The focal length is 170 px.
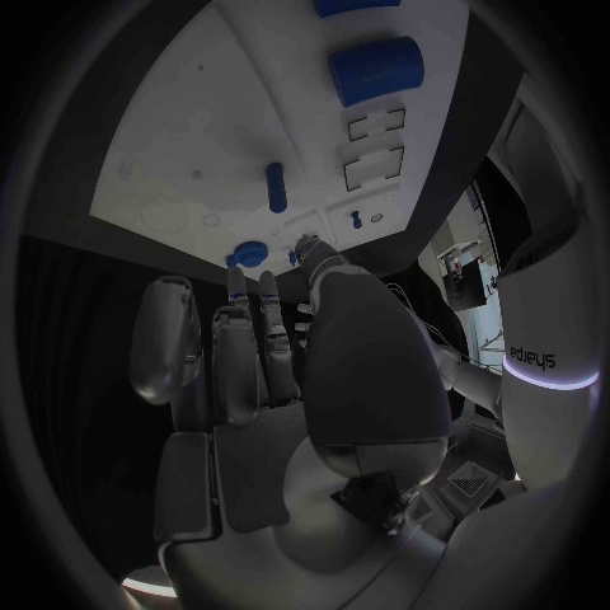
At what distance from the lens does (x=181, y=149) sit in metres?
0.09

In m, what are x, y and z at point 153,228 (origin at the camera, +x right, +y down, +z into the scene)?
(-0.191, -0.079, 0.163)

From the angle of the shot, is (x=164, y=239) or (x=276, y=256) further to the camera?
(x=276, y=256)

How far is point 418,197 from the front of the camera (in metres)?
0.23

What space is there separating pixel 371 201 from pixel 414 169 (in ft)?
0.24

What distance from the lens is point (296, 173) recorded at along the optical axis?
154 mm

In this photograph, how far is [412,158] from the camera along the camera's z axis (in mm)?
155

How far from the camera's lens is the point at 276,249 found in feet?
1.02

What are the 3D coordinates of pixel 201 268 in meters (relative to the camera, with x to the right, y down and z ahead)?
(-0.200, -0.058, 0.307)

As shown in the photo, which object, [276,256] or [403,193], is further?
[276,256]

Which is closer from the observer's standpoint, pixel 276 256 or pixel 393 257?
pixel 276 256

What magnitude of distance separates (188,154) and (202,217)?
0.09 meters

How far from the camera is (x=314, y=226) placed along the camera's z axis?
0.27 meters

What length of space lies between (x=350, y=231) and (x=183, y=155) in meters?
0.28

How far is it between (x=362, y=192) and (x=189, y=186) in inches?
8.31

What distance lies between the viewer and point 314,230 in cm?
27.6

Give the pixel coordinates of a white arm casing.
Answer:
(543, 356)

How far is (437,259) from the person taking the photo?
136.3 cm
